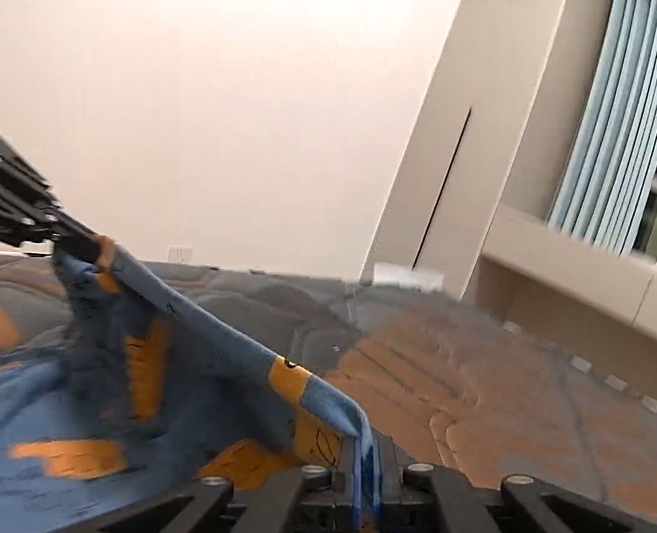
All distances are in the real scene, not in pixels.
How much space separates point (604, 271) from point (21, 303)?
1.70 m

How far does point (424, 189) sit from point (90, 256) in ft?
6.15

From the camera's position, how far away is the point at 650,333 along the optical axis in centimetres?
131.3

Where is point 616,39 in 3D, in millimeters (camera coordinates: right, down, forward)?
(1453, -1271, 1846)

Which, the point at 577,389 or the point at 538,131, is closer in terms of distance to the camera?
the point at 577,389

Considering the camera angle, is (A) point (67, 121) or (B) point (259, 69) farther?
(B) point (259, 69)

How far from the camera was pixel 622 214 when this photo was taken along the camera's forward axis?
1797mm

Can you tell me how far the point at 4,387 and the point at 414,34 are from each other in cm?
213.7

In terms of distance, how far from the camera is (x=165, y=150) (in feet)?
4.93

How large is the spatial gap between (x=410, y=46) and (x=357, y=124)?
18.86 inches

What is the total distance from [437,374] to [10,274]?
613 mm

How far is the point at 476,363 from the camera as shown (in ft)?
2.48

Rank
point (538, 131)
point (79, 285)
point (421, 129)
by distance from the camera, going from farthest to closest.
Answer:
point (421, 129) > point (538, 131) > point (79, 285)

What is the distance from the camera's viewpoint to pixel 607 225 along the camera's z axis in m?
1.84

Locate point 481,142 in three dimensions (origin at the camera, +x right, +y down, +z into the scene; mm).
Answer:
(647, -555, 1864)

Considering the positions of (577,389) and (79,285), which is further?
(577,389)

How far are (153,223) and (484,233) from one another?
1294 mm

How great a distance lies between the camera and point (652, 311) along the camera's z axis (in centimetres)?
131.1

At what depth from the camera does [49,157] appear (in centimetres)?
127.1

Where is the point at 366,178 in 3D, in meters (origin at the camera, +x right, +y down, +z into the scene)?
(0.169, -0.405, 2.068)

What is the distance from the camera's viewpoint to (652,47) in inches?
66.98

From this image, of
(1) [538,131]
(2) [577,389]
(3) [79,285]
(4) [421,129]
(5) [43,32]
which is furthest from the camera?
(4) [421,129]

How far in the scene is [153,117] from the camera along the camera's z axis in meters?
1.44
